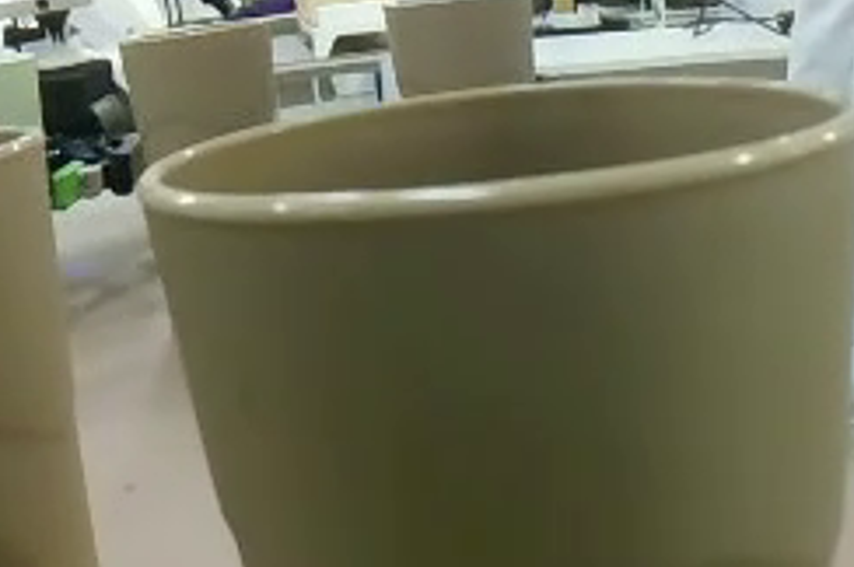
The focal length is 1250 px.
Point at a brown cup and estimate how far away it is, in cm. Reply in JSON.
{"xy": [460, 43], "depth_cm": 67.4}
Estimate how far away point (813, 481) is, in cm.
14.2
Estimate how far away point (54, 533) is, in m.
0.220
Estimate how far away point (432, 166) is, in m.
0.190
